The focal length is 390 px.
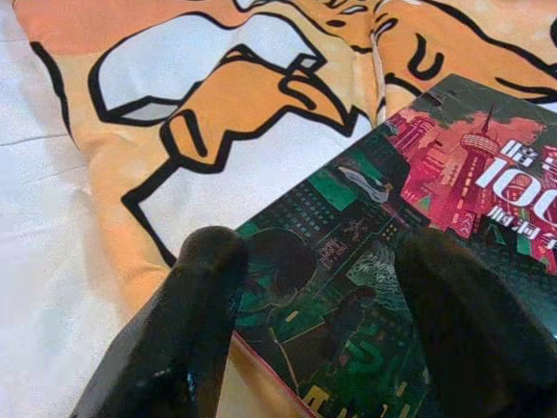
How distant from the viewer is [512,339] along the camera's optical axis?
0.199 ft

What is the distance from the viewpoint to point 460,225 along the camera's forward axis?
153mm

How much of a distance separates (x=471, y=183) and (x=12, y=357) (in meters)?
0.187

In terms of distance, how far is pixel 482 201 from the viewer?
6.35 inches

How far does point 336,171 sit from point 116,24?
0.609ft

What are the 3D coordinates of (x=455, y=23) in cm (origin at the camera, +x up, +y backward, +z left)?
(12.6, -26.2, -12.0)

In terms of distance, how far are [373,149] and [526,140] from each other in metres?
0.077

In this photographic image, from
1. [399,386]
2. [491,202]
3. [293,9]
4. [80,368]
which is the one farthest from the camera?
[293,9]

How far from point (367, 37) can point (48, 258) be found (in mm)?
227

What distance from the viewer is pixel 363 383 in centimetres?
11.0

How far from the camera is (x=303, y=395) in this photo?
4.28 inches

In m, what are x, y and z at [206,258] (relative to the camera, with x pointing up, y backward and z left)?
(-0.010, -0.082, 0.015)

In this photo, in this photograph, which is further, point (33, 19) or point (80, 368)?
point (33, 19)

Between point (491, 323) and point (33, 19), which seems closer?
point (491, 323)

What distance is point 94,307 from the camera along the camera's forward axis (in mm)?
144

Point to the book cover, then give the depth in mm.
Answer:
(375,217), 155 mm

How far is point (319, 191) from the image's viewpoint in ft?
0.539

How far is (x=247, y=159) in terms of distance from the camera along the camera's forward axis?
7.10 inches
